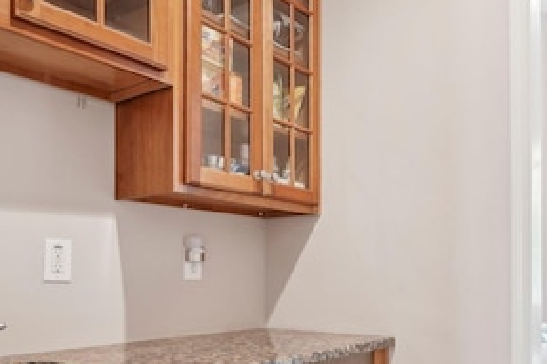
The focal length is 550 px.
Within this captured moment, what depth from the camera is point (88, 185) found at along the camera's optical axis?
1831mm

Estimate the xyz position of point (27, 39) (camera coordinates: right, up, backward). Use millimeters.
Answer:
(-551, 313, -1453)

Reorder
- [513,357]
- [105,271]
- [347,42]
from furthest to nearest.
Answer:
[347,42]
[105,271]
[513,357]

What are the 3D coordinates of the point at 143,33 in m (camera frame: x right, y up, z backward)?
(-0.33, 0.39, -1.64)

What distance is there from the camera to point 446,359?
1.72 metres

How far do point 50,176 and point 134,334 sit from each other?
561mm

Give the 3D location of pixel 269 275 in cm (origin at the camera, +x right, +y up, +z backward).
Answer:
(-1, -40, -232)

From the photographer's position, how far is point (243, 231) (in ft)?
7.44

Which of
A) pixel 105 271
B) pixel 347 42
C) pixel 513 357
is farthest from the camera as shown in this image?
pixel 347 42

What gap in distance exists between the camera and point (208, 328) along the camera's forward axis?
2.09 meters

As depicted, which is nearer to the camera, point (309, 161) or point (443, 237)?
point (443, 237)

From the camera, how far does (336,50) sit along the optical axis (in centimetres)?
221

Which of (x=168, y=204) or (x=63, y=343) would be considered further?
(x=168, y=204)

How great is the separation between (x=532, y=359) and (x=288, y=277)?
1024 millimetres

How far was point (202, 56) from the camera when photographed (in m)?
1.81

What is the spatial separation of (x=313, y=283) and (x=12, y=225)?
104 cm

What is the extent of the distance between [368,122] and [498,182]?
0.56 m

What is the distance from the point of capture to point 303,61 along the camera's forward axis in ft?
7.21

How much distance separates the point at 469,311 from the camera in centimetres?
169

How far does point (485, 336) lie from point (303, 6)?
1.39m

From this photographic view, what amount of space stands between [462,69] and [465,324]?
85 centimetres

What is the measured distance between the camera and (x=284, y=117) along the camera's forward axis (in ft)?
6.81
